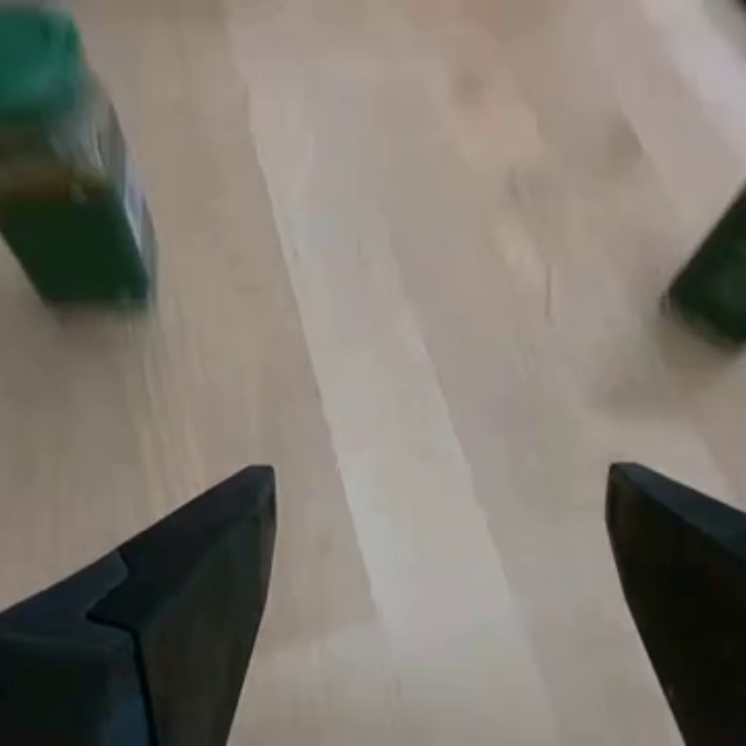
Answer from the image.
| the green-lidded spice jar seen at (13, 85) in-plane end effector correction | left 4.2 in, up 2.6 in |
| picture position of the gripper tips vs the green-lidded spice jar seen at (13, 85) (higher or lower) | lower |
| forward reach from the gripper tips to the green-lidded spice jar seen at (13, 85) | 3.9 in |
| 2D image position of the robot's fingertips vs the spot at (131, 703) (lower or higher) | higher |
